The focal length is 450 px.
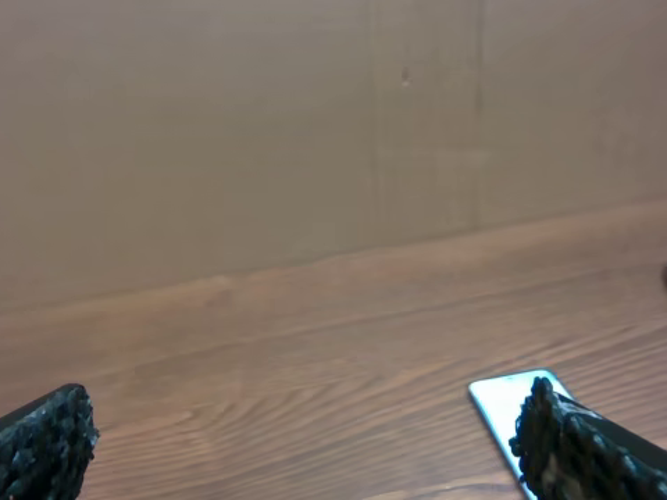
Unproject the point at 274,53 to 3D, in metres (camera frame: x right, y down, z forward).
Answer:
(-0.071, -0.236, 0.538)

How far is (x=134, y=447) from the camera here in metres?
0.39

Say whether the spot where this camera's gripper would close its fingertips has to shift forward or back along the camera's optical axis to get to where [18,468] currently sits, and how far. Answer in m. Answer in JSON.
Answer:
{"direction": "back", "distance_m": 0.025}

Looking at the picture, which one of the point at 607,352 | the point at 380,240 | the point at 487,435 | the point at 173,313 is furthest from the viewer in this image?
the point at 380,240

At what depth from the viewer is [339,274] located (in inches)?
24.04

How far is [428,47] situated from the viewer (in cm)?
56.5

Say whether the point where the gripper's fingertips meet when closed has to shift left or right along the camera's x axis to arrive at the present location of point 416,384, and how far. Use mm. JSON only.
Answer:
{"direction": "right", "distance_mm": 81}

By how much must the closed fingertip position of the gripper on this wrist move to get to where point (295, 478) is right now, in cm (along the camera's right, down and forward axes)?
(-2.5, 14.3, 25.1)

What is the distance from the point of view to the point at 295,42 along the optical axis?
537 mm

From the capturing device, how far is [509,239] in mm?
646

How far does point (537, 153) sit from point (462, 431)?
43.9cm

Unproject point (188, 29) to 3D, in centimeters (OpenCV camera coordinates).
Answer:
(-16.7, -25.3, 51.0)

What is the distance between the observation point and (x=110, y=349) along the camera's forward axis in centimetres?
51.6

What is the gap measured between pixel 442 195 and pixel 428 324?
8.99 inches

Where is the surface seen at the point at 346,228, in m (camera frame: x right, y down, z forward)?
(0.018, -0.031, 0.648)

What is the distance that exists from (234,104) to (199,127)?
0.05 meters

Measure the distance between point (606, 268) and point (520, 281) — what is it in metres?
0.10

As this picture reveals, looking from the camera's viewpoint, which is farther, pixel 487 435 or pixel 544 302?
pixel 544 302

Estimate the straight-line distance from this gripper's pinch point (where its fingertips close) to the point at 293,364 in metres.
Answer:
0.38

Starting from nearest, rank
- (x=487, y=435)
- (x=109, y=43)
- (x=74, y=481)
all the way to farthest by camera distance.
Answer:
(x=74, y=481) < (x=487, y=435) < (x=109, y=43)

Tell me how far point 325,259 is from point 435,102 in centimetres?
25.8

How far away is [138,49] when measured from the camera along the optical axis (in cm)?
51.0

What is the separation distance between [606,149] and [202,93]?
1.865 ft

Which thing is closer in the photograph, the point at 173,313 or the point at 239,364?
the point at 239,364

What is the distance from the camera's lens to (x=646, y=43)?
60.9cm

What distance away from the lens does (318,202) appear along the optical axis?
62.4cm
